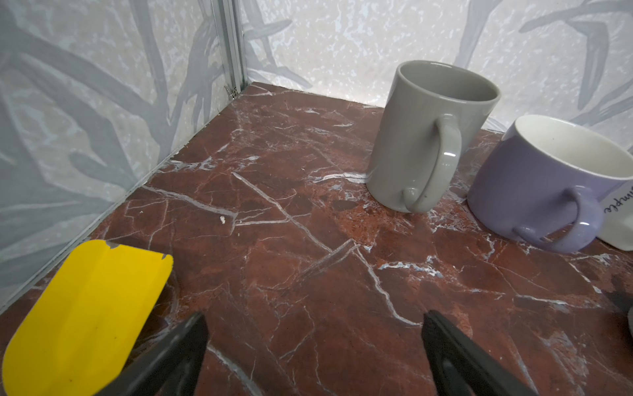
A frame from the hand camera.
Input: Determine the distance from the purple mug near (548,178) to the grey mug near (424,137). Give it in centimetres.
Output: About 10.0 cm.
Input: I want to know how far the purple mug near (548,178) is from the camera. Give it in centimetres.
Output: About 17.3 cm.
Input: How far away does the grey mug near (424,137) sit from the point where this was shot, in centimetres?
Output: About 17.6 cm.
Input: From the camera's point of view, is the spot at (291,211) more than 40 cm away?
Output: No.
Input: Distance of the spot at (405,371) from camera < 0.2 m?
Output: Yes.
